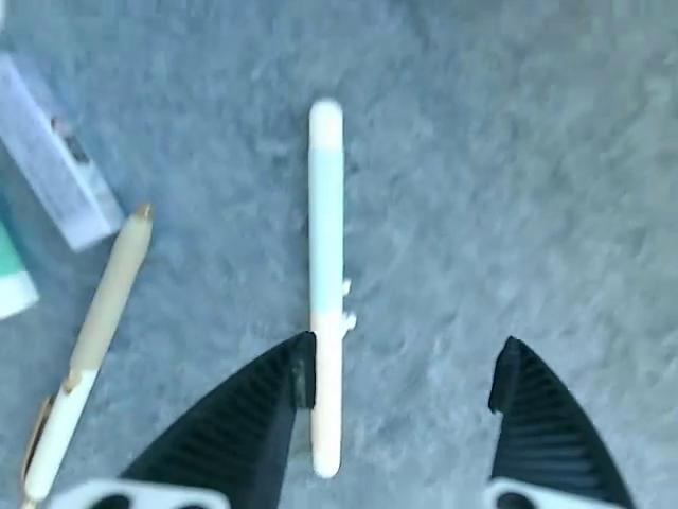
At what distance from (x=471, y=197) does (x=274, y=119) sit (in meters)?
0.077

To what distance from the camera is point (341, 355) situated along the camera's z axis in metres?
0.189

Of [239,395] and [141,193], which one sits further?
[141,193]

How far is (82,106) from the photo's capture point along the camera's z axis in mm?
165

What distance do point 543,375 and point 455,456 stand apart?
115 mm

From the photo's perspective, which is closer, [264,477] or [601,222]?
[264,477]

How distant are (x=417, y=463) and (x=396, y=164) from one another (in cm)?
12.7

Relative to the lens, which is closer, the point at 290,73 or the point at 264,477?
the point at 264,477

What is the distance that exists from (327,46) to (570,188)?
101mm

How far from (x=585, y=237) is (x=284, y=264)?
11.4 cm

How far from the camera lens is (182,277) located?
18.2cm

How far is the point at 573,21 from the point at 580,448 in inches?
5.46

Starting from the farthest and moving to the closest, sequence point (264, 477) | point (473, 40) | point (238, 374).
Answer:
point (473, 40) > point (238, 374) > point (264, 477)

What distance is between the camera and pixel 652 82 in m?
0.166

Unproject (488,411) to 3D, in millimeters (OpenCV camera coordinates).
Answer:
(57, 65, 200)

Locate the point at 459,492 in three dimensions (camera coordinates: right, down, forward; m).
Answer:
(0.047, 0.104, 0.210)

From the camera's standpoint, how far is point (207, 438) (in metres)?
0.088

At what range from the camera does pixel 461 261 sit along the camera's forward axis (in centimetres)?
18.3

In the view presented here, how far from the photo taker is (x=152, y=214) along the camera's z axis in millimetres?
175

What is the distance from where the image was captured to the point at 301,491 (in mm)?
208

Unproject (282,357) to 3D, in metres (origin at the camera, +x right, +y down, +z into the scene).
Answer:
(-0.017, 0.025, 0.116)

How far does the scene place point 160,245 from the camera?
17.9 centimetres

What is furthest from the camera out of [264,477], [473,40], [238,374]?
[473,40]
